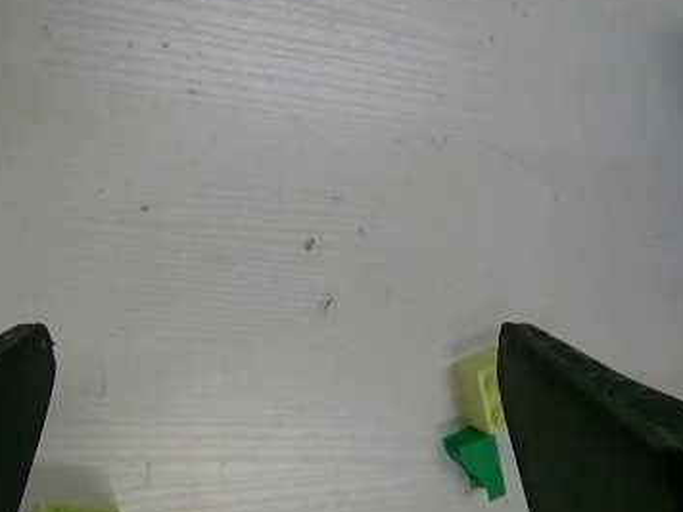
depth at the point at (x=589, y=401): 10.5cm
depth of the point at (x=284, y=140): 30.6cm
the point at (x=478, y=449) z-depth: 34.7cm
straight-line distance the point at (x=167, y=394) to the point at (x=376, y=349): 9.4cm
3D dist the point at (x=589, y=401) to the point at (x=484, y=183): 25.2cm
camera depth of the point at (x=167, y=394): 29.7cm
